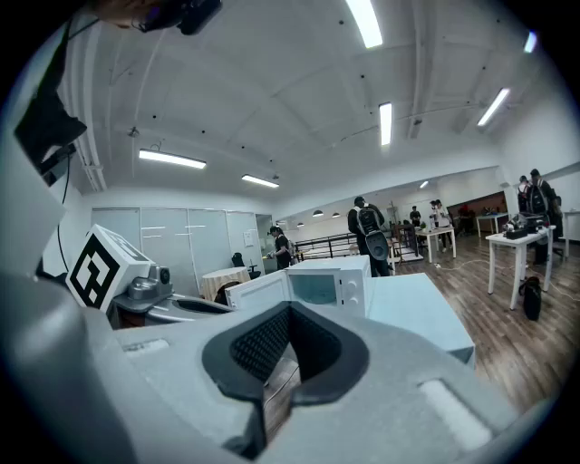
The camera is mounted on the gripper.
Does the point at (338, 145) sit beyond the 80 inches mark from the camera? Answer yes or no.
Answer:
yes
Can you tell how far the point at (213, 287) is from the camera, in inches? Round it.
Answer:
91 inches
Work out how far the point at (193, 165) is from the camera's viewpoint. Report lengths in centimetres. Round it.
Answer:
205 centimetres
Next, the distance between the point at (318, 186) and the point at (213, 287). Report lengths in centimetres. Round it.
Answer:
405 centimetres
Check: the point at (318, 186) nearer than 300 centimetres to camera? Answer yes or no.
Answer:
no
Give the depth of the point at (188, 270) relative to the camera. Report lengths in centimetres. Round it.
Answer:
262 centimetres
